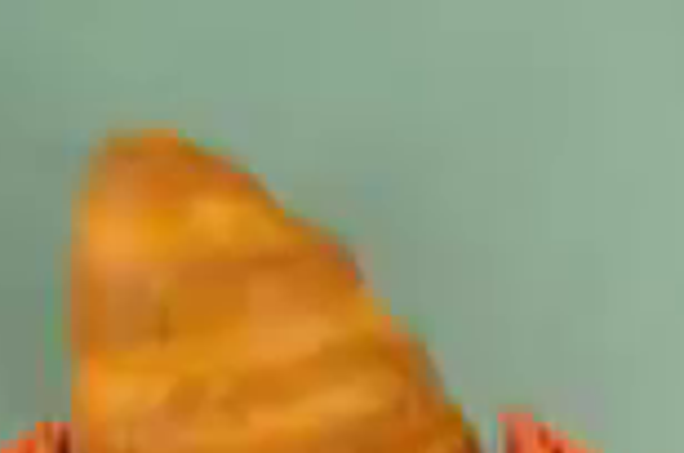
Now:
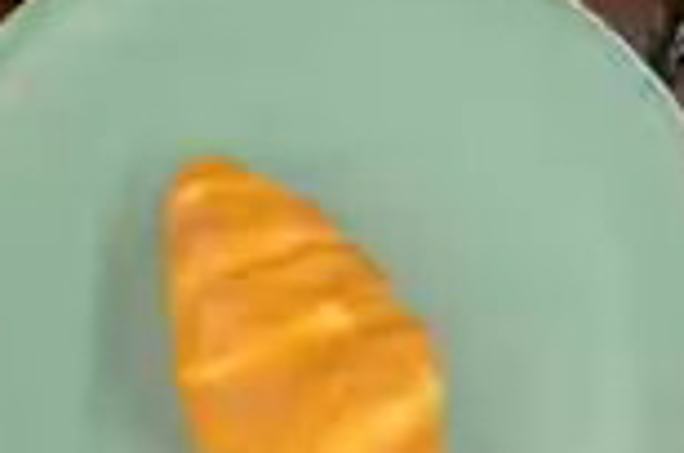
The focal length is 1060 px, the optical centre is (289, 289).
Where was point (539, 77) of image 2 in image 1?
out of view
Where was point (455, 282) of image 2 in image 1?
[521, 302]
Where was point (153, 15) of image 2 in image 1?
out of view
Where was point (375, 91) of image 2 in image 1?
out of view
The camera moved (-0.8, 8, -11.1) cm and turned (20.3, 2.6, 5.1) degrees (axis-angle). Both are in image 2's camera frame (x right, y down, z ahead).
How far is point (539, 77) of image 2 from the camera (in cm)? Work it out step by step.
In image 1: out of view, so can't triangulate
Estimated depth ≈ 33.5 cm
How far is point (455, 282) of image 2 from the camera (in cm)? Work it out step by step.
In image 1: (521, 302)
Lens distortion: small
Corrected for the turn = (521, 302) rotated by (-20.3, -2.6, -5.1) degrees = (502, 673)
Shift in y = 673 - 282 = 391 px
Pixels from centre = 673 - 289 = 384 px
Depth = (focal length × move down - pixels from centre × move ahead) / shift = (1060 × 8 - 384 × (-11.1)) / 391 = (8480 - (-4262.4)) / 391 = 12742.4 / 391 = 32.6 cm
